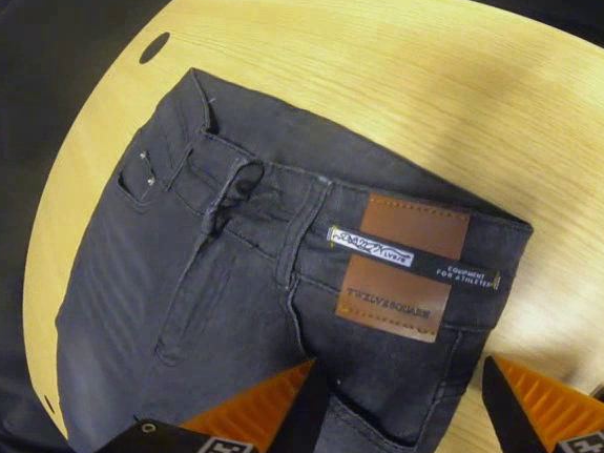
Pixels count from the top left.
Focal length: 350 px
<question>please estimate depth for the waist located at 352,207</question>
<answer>175mm</answer>
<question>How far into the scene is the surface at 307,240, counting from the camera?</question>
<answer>185mm</answer>
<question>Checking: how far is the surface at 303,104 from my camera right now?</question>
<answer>218mm</answer>
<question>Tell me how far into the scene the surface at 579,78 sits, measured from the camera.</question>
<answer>134mm</answer>
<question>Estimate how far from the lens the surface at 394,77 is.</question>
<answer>190mm</answer>
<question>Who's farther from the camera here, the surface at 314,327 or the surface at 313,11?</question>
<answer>the surface at 313,11</answer>
